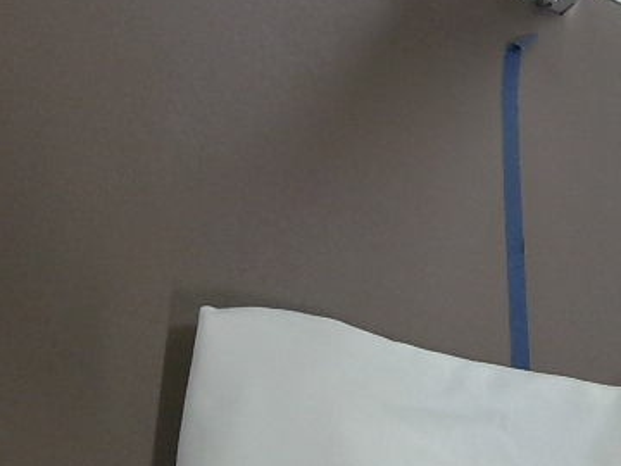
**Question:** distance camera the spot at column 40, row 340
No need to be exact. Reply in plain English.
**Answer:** As far as I can tell, the spot at column 40, row 340 is 24 cm from the camera.

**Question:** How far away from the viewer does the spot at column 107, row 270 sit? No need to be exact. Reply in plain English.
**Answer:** The spot at column 107, row 270 has a depth from the camera of 25 cm.

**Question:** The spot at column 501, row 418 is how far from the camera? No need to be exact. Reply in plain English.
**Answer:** Relative to the camera, the spot at column 501, row 418 sits at a depth of 32 cm.

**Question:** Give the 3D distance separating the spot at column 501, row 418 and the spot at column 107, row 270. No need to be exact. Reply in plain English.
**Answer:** The actual distance between the spot at column 501, row 418 and the spot at column 107, row 270 is close to 17 cm.

